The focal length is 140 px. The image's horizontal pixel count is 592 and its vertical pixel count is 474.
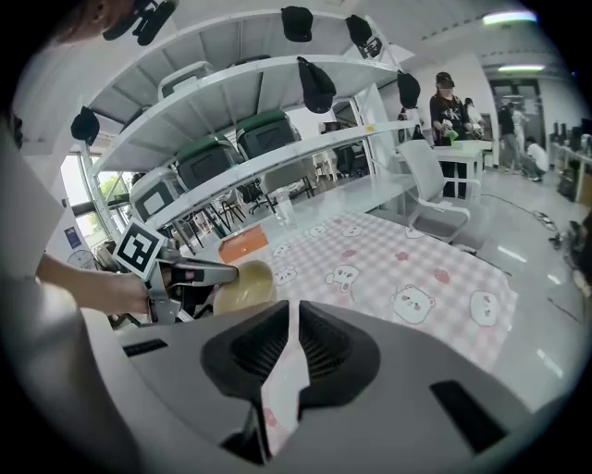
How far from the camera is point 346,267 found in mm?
378

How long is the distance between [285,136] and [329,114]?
11.018 ft

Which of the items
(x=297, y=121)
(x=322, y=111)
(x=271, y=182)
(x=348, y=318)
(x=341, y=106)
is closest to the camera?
(x=348, y=318)

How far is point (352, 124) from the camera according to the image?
373.0 centimetres

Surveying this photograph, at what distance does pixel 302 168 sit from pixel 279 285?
1.17 metres

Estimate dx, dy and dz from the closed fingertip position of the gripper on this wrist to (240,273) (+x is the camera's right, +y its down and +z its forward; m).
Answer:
(-0.097, 0.019, 0.132)

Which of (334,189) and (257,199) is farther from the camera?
(257,199)

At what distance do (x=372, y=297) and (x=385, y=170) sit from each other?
146.3 cm

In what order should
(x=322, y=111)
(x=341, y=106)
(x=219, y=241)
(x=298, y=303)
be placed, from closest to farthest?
(x=298, y=303) < (x=322, y=111) < (x=219, y=241) < (x=341, y=106)

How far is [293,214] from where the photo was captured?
70.1cm

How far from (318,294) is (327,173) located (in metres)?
3.91

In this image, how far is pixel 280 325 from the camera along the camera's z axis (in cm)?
9.2

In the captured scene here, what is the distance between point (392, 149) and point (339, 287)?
5.239 ft

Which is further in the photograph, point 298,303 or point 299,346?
point 298,303

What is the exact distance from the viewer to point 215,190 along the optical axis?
486 mm

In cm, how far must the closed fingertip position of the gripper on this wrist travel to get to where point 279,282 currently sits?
33.8

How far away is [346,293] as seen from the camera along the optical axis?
1.005 feet

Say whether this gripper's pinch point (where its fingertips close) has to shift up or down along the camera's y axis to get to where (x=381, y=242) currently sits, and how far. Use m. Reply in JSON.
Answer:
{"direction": "up", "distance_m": 0.028}

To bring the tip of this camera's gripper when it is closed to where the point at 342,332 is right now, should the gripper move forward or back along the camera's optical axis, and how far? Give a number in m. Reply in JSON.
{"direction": "back", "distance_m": 0.043}

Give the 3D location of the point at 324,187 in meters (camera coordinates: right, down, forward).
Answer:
(0.663, -1.156, 3.320)

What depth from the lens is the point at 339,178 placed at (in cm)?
348.8

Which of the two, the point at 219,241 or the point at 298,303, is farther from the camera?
the point at 219,241

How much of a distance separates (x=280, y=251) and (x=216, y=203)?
3550 millimetres

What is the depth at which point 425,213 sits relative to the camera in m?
0.68

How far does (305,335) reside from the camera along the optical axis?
95 millimetres

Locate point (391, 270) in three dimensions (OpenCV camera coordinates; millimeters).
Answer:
(233, 90, 301)

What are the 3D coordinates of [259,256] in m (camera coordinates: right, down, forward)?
(-0.171, 0.103, 0.614)
